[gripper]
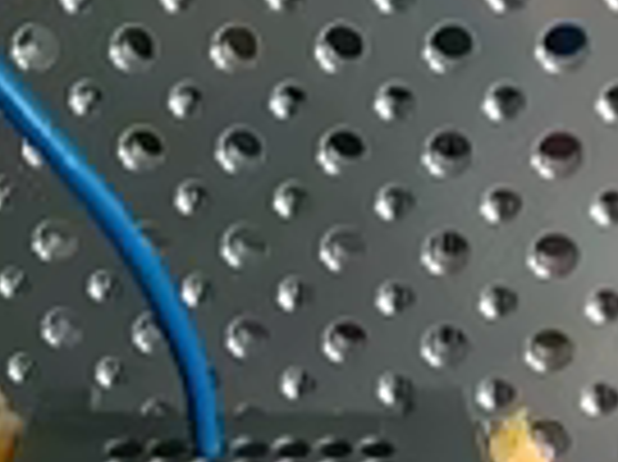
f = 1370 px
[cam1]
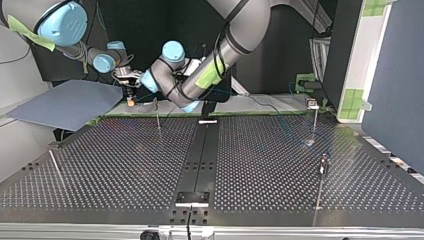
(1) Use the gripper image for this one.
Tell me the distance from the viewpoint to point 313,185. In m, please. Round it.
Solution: 0.27
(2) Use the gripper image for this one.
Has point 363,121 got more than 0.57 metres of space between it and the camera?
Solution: no
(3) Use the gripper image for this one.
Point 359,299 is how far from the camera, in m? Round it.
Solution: 0.28
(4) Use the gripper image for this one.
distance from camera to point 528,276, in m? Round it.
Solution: 0.27
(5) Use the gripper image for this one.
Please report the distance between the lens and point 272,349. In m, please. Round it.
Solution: 0.28
